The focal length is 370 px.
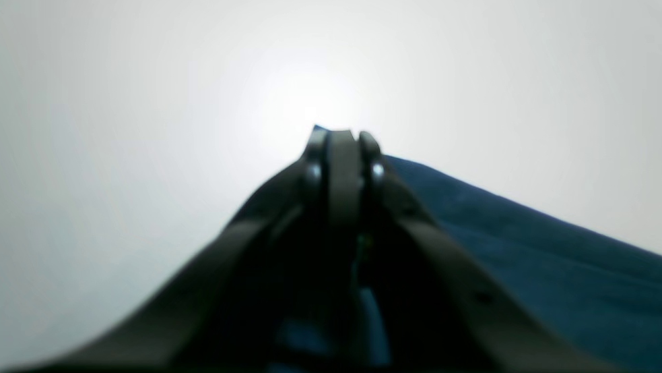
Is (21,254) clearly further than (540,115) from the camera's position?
No

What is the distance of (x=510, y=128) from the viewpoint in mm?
171

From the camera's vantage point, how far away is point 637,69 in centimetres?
19.6

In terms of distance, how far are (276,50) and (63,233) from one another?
0.366ft

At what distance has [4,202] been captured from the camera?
0.427 feet

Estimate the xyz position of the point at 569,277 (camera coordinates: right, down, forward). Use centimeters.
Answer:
(10.5, 4.0, 16.0)

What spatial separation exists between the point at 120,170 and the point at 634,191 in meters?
0.226

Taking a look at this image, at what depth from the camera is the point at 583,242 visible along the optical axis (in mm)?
162

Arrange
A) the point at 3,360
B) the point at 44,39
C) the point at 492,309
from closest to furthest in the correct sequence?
the point at 492,309
the point at 3,360
the point at 44,39

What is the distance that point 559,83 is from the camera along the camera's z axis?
0.605 ft

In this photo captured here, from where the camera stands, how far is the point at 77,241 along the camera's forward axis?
129mm

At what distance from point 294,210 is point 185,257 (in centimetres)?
6.1

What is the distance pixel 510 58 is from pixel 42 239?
8.54 inches

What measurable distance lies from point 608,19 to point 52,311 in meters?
0.296

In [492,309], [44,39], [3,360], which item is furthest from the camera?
[44,39]

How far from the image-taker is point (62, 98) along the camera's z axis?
0.482ft

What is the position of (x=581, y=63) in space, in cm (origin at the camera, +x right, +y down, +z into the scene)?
(13.3, -6.6, 19.1)

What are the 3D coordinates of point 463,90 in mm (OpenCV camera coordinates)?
(64, -46, 174)

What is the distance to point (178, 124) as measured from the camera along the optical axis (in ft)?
0.489

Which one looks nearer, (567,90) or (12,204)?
(12,204)

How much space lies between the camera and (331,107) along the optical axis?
0.160 m

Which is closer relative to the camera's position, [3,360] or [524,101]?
[3,360]

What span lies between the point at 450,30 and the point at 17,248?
20.5cm
